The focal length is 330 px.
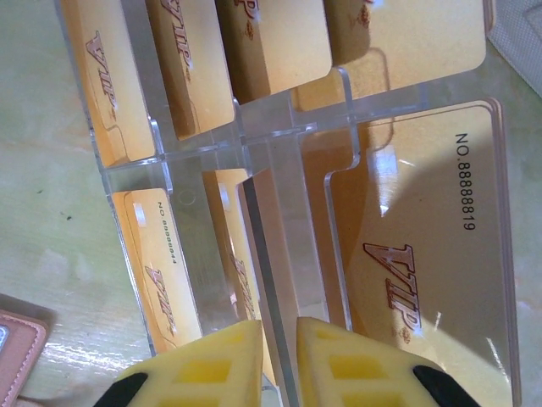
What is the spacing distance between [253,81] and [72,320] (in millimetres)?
146

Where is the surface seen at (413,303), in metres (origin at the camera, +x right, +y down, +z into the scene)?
(0.042, 0.030, 0.099)

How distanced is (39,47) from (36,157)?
48mm

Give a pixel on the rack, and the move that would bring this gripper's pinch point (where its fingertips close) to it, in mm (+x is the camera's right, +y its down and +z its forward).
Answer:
(255, 140), offset (-8, -57, 15)

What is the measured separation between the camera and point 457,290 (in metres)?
0.090

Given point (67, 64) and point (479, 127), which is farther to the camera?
point (67, 64)

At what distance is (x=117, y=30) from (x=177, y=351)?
10.7cm

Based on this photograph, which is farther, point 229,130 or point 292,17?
point 229,130

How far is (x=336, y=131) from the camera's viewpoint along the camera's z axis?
0.100 m

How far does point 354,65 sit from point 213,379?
0.086m

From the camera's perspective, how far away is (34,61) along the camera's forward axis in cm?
14.5

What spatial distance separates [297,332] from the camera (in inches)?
3.46

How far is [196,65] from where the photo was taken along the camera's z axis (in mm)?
109

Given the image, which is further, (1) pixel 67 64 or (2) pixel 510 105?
(2) pixel 510 105

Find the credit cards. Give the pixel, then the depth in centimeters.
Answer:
(423, 238), 9.3 centimeters

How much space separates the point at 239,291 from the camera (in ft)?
0.455

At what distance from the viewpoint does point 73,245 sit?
0.158 m

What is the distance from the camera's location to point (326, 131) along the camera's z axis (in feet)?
0.336

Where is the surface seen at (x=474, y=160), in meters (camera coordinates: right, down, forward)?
(0.049, -0.011, 0.080)
